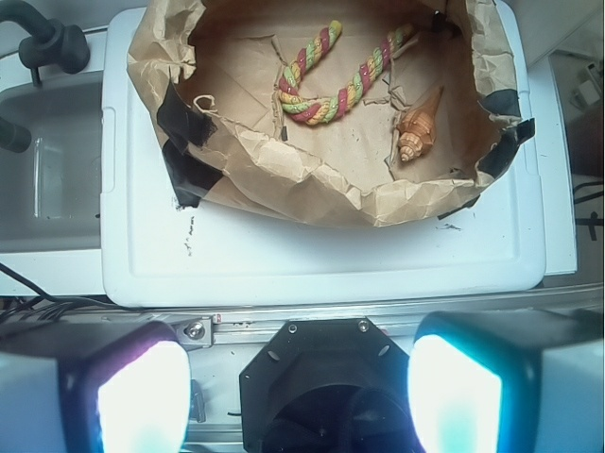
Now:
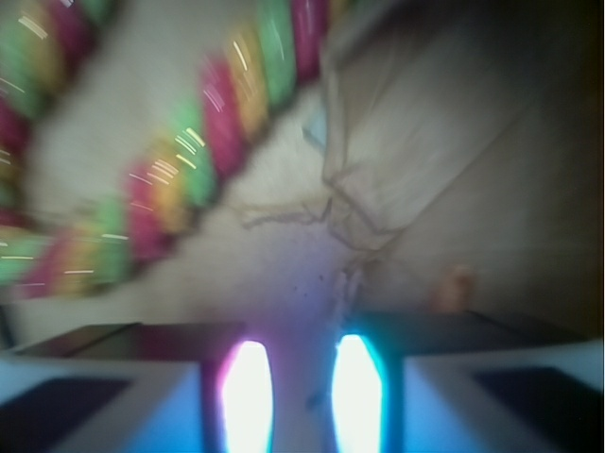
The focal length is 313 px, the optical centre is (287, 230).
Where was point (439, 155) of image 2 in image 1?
[421, 85]
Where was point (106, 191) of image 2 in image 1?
[324, 91]
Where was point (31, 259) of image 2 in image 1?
[308, 103]
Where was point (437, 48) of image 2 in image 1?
[420, 57]
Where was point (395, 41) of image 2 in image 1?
[408, 55]
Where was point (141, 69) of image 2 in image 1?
[337, 58]
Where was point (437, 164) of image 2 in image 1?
[420, 87]
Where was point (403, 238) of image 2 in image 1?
[411, 107]
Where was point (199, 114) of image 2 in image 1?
[360, 69]
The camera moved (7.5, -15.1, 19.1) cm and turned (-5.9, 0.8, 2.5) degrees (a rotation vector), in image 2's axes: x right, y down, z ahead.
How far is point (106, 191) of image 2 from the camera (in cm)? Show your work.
In image 1: (324, 91)
Lens distortion: small
Without the rotation = (324, 91) rotated by (5.9, -0.8, -2.5) degrees = (314, 49)
Shift in x = 314 - 106 = 208 px
Pixels from centre = 314 - 287 = 27 px
Depth = (focal length * move right - pixels from centre * move ahead) / shift = (313 * 7.5 - 27 * 19.1) / 208 = (2347.5 - 515.7) / 208 = 1831.8 / 208 = 8.8 cm
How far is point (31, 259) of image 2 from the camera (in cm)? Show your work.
In image 1: (308, 103)
Lens distortion: too large to triangulate
Depth by eye ~ 7.5 cm
